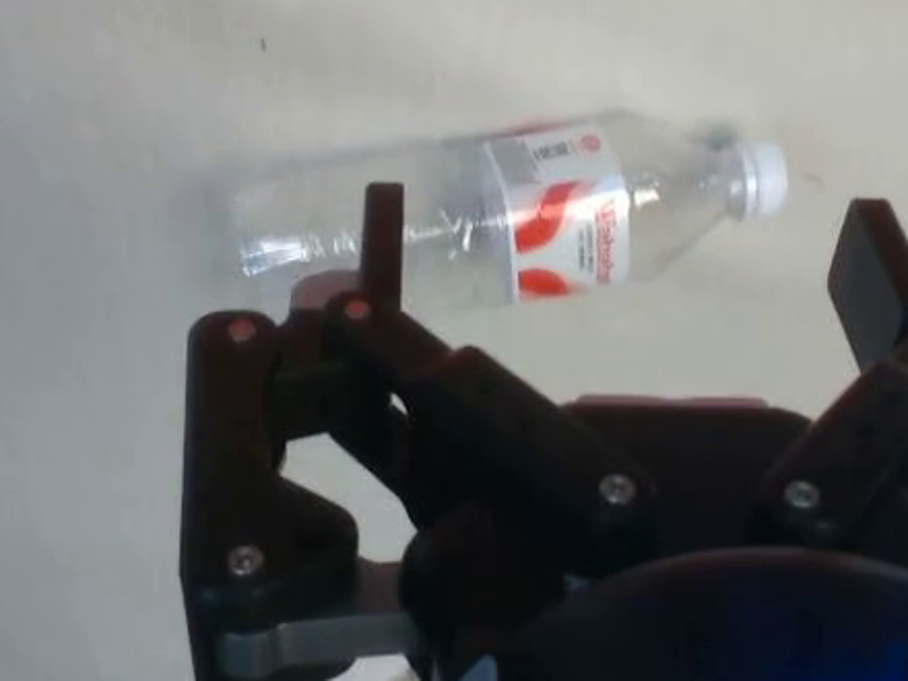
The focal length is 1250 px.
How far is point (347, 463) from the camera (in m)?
0.660
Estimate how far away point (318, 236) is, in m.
0.505
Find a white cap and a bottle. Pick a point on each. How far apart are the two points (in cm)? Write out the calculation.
White cap: pixel (764, 159), depth ≈ 51.5 cm
Bottle: pixel (572, 207), depth ≈ 48.9 cm
Offset across the image ≈ 8.4 cm
Depth offset = 51.5 − 48.9 = 2.6 cm
Total distance = √(offset across the image² + depth offset²) = √(8.4² + 2.6²) = 8.8 cm
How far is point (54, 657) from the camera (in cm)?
73.5
